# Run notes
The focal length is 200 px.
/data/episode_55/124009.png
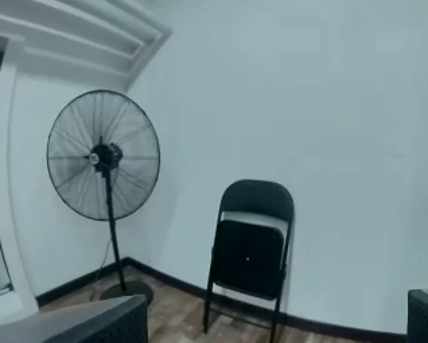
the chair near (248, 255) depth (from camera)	1.05 m
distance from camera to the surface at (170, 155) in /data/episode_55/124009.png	1.53 m
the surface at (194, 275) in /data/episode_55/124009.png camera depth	1.46 m
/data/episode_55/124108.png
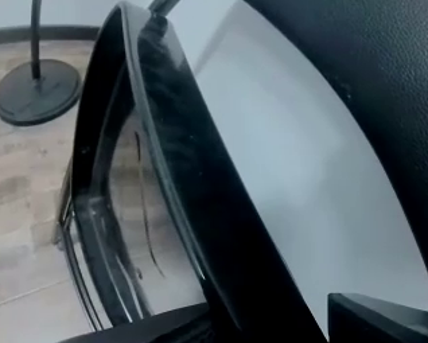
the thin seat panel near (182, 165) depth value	0.09 m
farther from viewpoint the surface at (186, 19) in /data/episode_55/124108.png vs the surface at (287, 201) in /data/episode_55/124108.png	The surface at (186, 19) in /data/episode_55/124108.png
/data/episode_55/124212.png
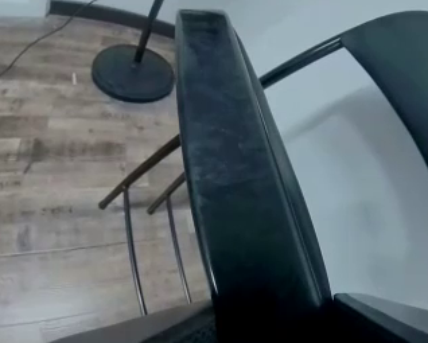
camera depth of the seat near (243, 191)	0.08 m
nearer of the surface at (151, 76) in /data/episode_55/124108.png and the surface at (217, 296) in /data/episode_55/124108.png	The surface at (217, 296) in /data/episode_55/124108.png
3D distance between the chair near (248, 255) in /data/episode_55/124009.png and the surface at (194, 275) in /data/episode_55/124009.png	0.63 m
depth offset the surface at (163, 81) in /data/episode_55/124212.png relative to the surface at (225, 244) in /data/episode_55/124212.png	0.97 m
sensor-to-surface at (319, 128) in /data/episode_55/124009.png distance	0.93 m
